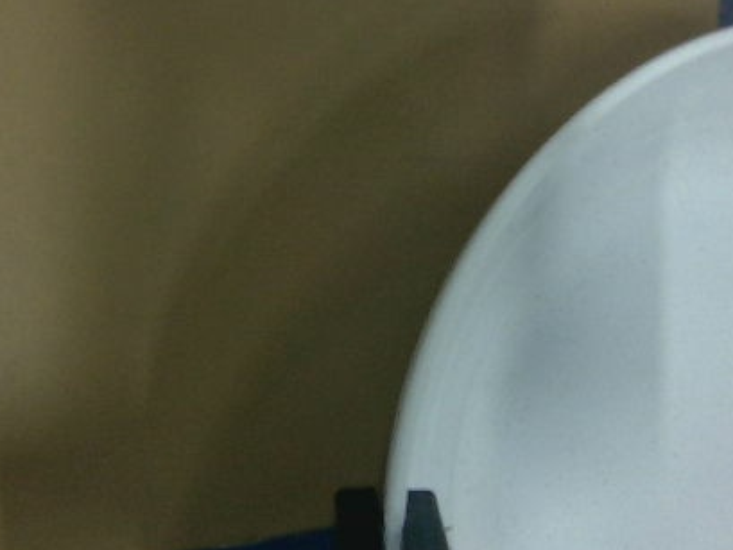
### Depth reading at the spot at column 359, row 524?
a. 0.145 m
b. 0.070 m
a. 0.145 m

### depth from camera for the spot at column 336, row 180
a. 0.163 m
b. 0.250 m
a. 0.163 m

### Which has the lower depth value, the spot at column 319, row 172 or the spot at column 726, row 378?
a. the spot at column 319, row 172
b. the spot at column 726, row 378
a. the spot at column 319, row 172

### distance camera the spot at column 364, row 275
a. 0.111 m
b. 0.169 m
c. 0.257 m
b. 0.169 m

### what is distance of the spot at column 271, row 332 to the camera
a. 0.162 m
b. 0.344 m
a. 0.162 m

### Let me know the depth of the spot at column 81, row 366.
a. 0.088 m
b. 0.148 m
b. 0.148 m

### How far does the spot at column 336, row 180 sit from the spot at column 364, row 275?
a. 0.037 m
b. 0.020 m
b. 0.020 m

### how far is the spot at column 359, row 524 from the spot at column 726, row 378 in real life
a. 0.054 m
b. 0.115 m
b. 0.115 m

